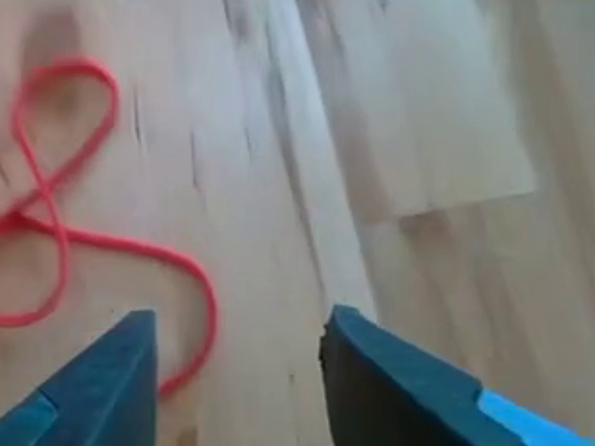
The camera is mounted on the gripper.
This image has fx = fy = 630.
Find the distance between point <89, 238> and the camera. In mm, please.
143
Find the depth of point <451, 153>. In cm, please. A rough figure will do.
16
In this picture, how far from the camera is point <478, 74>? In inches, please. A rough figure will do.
6
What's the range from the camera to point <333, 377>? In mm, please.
99
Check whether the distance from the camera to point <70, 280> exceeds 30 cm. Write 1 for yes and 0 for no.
0
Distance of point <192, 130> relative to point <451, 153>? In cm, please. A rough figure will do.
6
